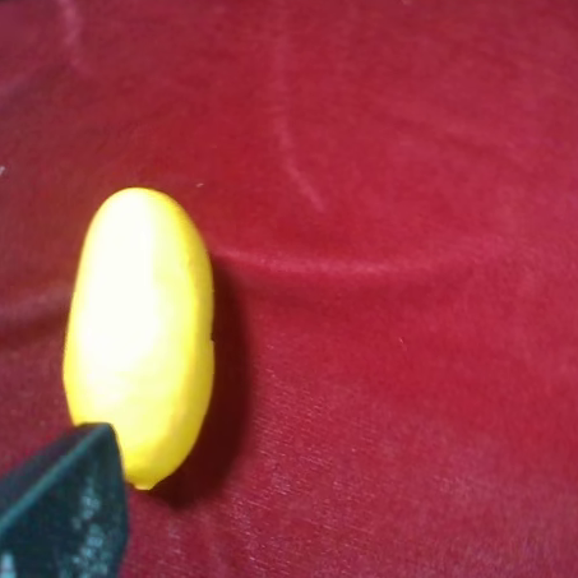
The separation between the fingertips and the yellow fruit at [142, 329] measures 20.7cm.
